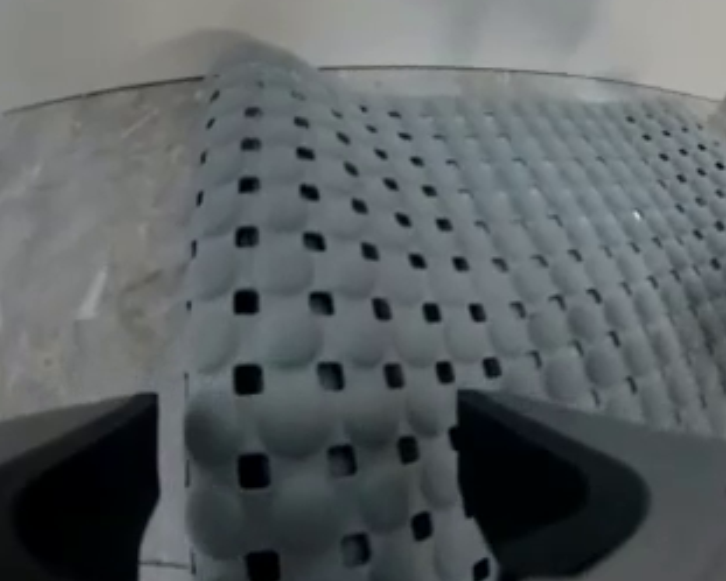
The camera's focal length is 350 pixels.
Question: Does the mat located at <512, 236> fall at a range of less than 7.1 centimetres from the camera? Reply YES or NO.
Answer: NO

Question: Distance between the mat located at <512, 236> and pixel <271, 551> please
(in cm) Number only.
Answer: 15.8

Question: camera to pixel <323, 29> distance pls
(in cm) Number only.
Answer: 25.0

Question: Is it the case that pixel <87, 80> lies farther from the camera than pixel <101, 227>? Reply YES or NO.
Answer: YES

Question: Going by depth from the camera, is pixel <386, 64> the nearer one relative to pixel <213, 24>? Reply YES or NO.
Answer: NO

Question: What's the depth to pixel <271, 551>, in cm? Number only.
Answer: 11.4

Question: Say the depth of pixel <617, 64>. (in cm) Number only.
Answer: 32.1

